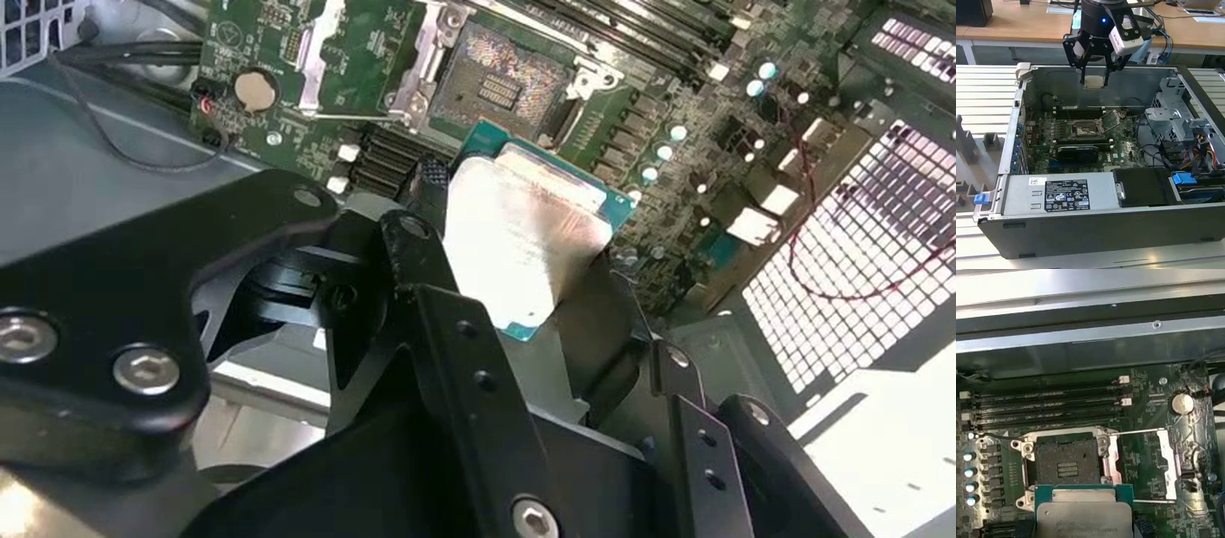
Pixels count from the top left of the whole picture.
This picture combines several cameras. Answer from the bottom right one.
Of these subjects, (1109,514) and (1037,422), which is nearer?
(1109,514)

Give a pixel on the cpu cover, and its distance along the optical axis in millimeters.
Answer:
[1147,467], 329 millimeters

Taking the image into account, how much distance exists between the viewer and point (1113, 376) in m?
0.331

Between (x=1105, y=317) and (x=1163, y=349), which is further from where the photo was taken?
(x=1163, y=349)

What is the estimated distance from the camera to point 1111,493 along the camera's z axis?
0.537 feet

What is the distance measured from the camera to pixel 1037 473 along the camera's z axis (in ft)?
1.048

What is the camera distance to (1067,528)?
157mm

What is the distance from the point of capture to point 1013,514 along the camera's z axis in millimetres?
318

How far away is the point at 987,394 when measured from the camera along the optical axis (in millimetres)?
323

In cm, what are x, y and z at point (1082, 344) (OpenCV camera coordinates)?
(-0.6, -4.0, 23.4)

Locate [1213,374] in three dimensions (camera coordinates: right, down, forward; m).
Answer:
(0.124, -0.029, 0.358)

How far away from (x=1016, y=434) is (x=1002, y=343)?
0.157 meters

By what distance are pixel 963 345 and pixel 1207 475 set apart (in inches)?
10.00

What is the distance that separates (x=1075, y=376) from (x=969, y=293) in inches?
5.75

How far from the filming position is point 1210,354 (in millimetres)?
304

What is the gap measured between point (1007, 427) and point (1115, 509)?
0.189 meters

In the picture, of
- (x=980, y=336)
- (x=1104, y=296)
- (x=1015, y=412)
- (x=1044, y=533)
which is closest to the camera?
(x=1044, y=533)

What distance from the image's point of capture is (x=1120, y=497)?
0.550 feet
